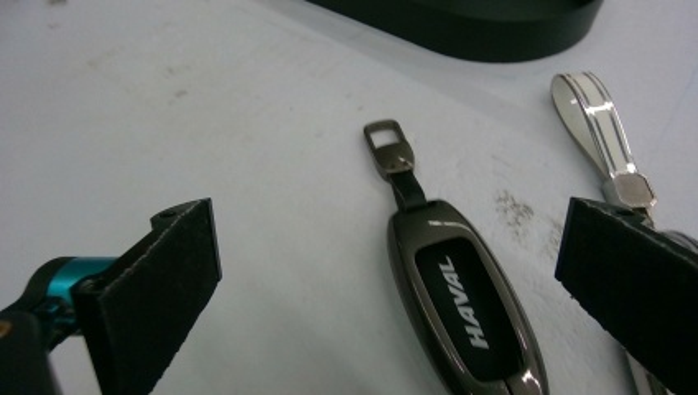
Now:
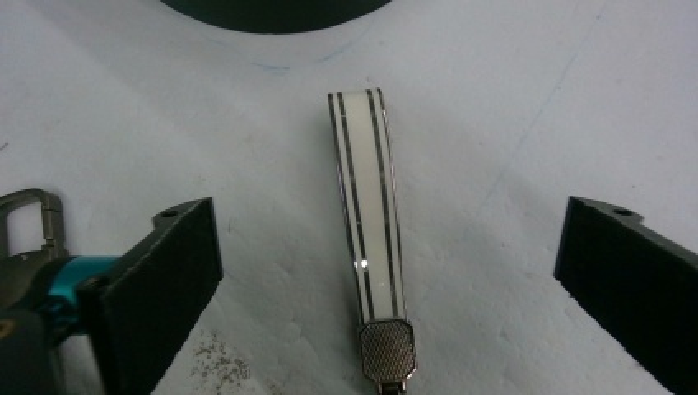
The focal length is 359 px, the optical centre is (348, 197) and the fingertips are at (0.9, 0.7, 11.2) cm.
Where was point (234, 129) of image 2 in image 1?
[491, 101]
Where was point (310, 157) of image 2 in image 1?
[543, 116]
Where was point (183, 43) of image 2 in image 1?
[451, 68]
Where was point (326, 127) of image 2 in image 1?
[549, 103]
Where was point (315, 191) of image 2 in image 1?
[551, 132]
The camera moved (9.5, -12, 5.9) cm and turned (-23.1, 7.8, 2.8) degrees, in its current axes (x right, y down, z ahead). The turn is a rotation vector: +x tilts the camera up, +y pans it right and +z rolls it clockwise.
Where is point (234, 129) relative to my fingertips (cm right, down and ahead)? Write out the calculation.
Match in image 1: (491, 101)
Lens distortion: small
Without the rotation = (491, 101) rotated by (23.1, -7.8, -2.8) degrees = (452, -82)
Shift in x = 452 - 234 = 218 px
Pixels from centre = 452 - 348 = 104 px
Depth = (focal length * move right - pixels from centre * move ahead) / shift = (359 * 9.5 - 104 * 5.9) / 218 = (3410.5 - 613.6) / 218 = 2796.9 / 218 = 12.8 cm
Right of the camera = (x - centre x) * depth / focal length = (234 - 348) * 12.8 / 359 = -4.1 cm
Down from the camera = (y - centre y) * depth / focal length = (129 - 197) * 12.8 / 359 = -2.4 cm
Offset = (right, down, depth) - fingertips = (-4.1, -2.4, 12.8) - (0.9, 0.7, 11.2) = (-5.0, -3.1, 1.6) cm
Between the fingers? no
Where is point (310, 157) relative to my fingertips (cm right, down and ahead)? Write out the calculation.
Match in image 1: (543, 116)
Lens distortion: small
Without the rotation = (543, 116) rotated by (23.1, -7.8, -2.8) degrees = (506, -60)
Shift in y = -60 - 157 = -217 px
Pixels from centre = -60 - 197 = -257 px
Depth = (focal length * move down - pixels from centre * move ahead) / shift = (359 * (-12) - (-257) * 5.9) / (-217) = (-4308 - (-1516.3)) / (-217) = -2791.7 / (-217) = 12.9 cm
Right of the camera = (x - centre x) * depth / focal length = (310 - 348) * 12.9 / 359 = -1.4 cm
Down from the camera = (y - centre y) * depth / focal length = (157 - 197) * 12.9 / 359 = -1.4 cm
Offset = (right, down, depth) - fingertips = (-1.4, -1.4, 12.9) - (0.9, 0.7, 11.2) = (-2.3, -2.1, 1.7) cm
Between the fingers? no
